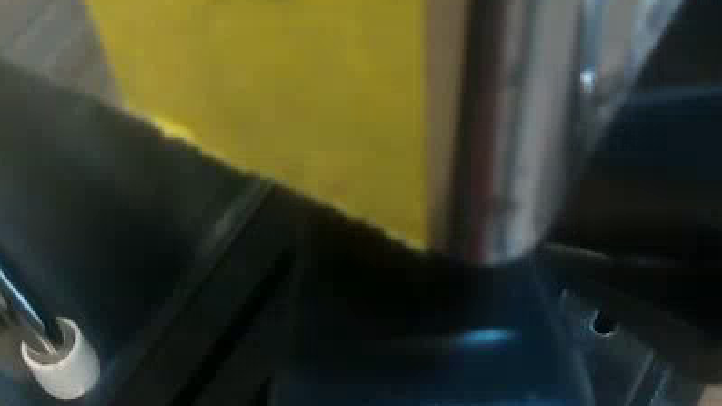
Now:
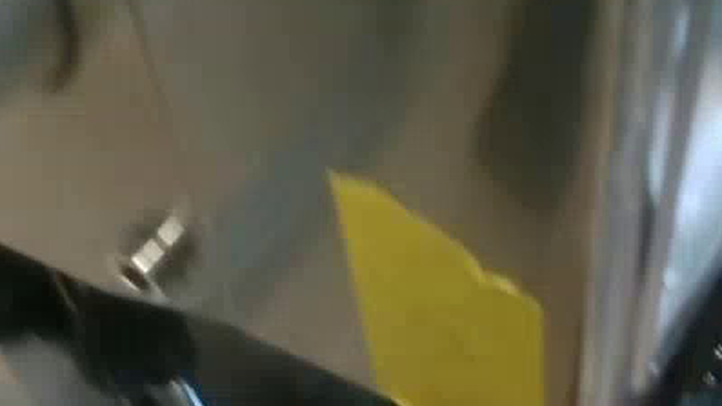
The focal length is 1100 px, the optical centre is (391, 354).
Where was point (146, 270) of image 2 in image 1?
out of view
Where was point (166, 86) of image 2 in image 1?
out of view
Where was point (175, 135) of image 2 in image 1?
out of view
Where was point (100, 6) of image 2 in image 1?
out of view
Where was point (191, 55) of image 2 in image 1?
out of view
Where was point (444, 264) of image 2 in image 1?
out of view
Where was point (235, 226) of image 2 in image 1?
out of view
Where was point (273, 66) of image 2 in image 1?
out of view
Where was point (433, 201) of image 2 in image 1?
out of view
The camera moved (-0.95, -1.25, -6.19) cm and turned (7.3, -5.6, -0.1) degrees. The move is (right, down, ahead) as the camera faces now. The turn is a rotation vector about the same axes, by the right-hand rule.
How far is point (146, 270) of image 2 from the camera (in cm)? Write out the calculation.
Same point in image 1: out of view, so can't triangulate
Depth by eye ≈ 15.4 cm
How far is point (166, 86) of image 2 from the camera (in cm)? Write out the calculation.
Same point in image 1: out of view, so can't triangulate
Depth by eye ≈ 12.4 cm
